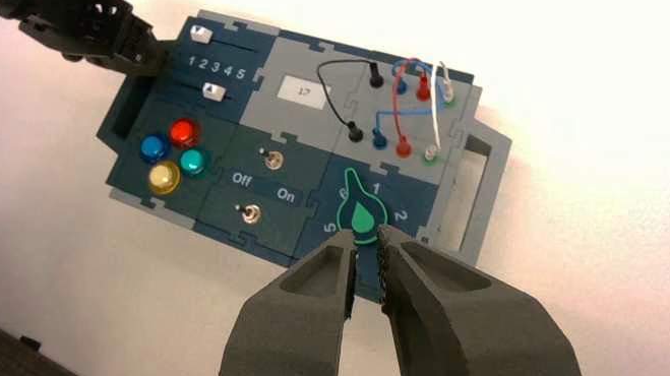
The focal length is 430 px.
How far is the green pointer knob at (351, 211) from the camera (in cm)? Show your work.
Physical size ≈ 3.8 cm
Edges: (337, 224), (372, 194)
Size in pixels = √((372 − 337)² + (224 − 194)²) = 46 px
Distance from the camera = focal length × physical size ÷ size in pixels = 430 × 3.8 ÷ 46 = 35.5 cm
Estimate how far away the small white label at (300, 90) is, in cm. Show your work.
Physical size ≈ 4.4 cm
Edges: (281, 85), (324, 97)
Size in pixels = √((324 − 281)² + (97 − 85)²) = 45 px
Distance from the camera = focal length × physical size ÷ size in pixels = 430 × 4.4 ÷ 45 = 42.0 cm
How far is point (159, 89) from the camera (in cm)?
44.0
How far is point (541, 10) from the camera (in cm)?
48.4
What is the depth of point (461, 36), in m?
0.493
